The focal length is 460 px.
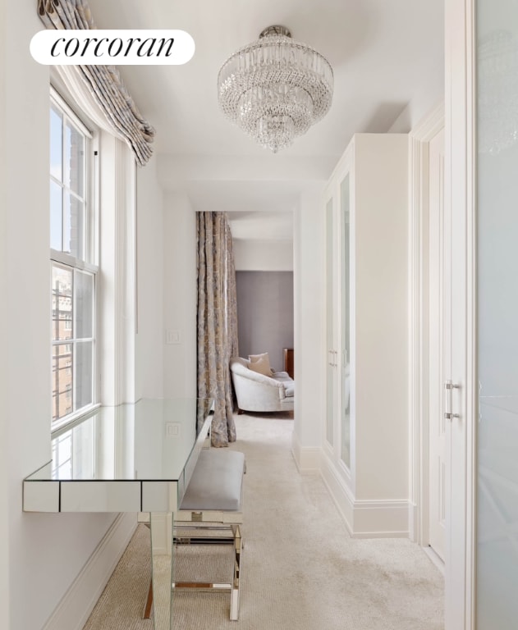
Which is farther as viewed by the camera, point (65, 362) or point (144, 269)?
point (144, 269)

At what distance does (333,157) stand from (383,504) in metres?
2.41

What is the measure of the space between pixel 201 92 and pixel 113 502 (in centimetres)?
216

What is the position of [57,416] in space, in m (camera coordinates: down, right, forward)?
(0.44, -0.87, 1.97)

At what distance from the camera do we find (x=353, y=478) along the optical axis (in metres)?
2.55

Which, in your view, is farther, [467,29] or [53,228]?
[53,228]

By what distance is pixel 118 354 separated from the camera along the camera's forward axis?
247 cm

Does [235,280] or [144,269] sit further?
[235,280]

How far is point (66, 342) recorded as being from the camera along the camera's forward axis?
2064mm

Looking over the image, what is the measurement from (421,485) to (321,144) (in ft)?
7.54

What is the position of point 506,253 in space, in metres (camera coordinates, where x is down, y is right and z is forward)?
(-0.14, 0.58, 1.07)

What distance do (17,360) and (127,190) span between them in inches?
59.5

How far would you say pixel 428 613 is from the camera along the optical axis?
180cm

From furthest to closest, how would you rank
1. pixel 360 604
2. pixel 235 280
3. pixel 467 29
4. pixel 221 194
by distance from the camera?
1. pixel 235 280
2. pixel 221 194
3. pixel 360 604
4. pixel 467 29

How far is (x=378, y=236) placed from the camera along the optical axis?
2.54 metres

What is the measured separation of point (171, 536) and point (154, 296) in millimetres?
2221

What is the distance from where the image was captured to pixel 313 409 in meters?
3.62

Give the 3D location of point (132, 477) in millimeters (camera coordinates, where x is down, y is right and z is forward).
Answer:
(473, -369, 1332)

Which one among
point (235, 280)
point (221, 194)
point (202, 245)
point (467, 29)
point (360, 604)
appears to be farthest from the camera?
point (235, 280)

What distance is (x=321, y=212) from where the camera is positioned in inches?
140

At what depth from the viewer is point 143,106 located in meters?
2.70

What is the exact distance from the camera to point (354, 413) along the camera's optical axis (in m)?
2.53

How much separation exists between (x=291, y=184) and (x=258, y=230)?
112 inches
